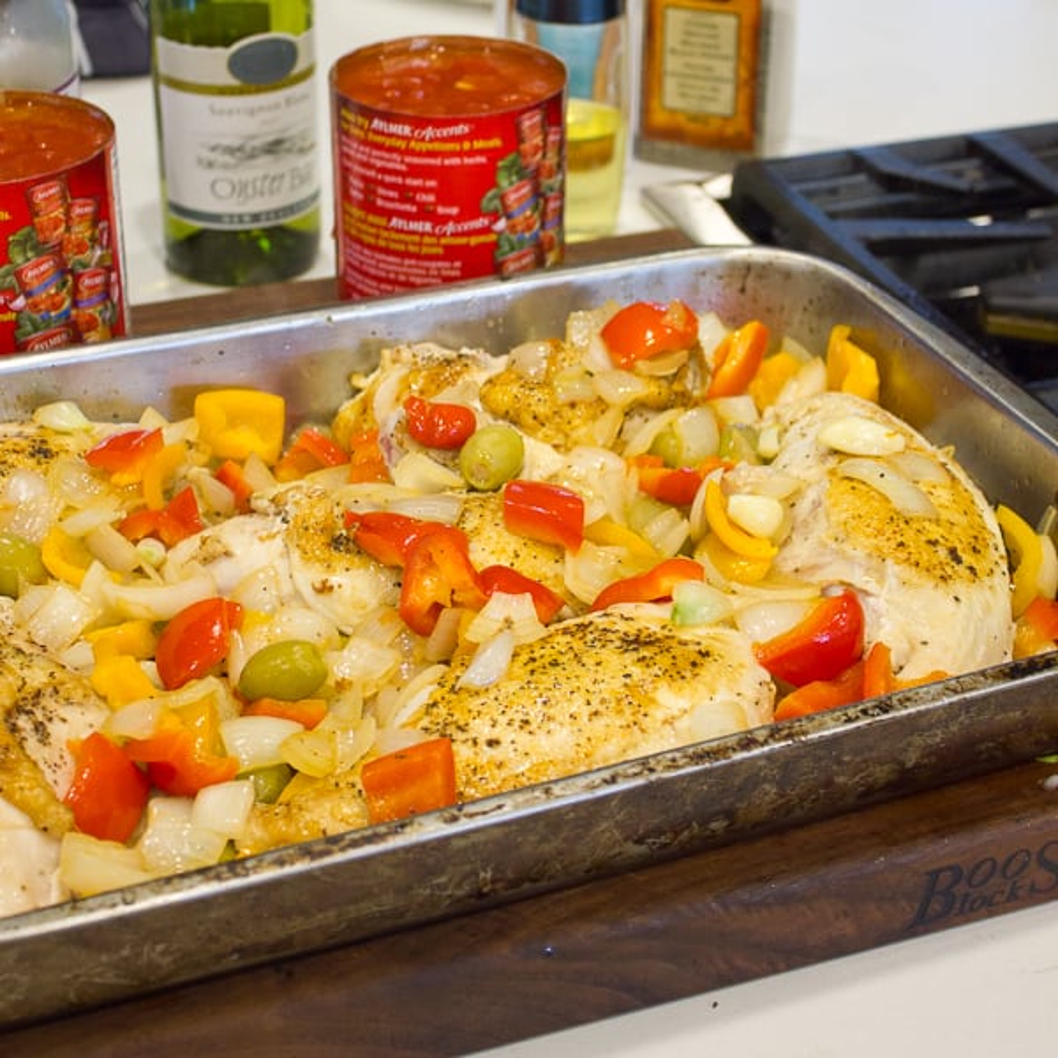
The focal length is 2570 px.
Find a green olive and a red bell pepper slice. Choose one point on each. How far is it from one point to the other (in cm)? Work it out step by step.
Green olive: at (283, 672), depth ≈ 88.2 cm
Red bell pepper slice: at (649, 584), depth ≈ 91.2 cm
Offset across the image ≈ 13.1 cm
Depth offset = 91.2 - 88.2 = 3.0 cm
Total distance = sqrt(offset across the image^2 + depth offset^2) = sqrt(13.1^2 + 3.0^2) = 13.4 cm
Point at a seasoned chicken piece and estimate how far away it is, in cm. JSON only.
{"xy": [598, 700], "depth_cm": 84.3}
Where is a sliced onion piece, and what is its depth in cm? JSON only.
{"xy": [889, 485], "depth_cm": 93.6}
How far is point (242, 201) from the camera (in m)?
1.175
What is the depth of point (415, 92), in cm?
108.8
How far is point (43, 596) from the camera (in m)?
0.915
